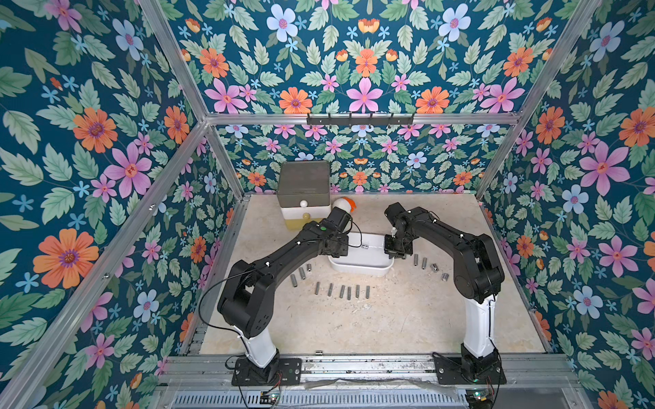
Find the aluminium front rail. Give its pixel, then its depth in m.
(376, 381), 0.735 m
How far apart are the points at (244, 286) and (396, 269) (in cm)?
61.6
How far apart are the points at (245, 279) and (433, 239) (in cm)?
46.4
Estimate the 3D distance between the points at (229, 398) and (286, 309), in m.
0.283
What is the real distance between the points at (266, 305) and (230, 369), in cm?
45.0
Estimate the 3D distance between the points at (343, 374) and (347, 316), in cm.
17.1
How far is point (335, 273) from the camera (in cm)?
95.8
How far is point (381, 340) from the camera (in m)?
0.814
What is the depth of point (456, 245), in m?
0.572
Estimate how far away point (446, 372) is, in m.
0.747
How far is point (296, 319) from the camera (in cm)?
86.3
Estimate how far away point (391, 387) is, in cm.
72.8
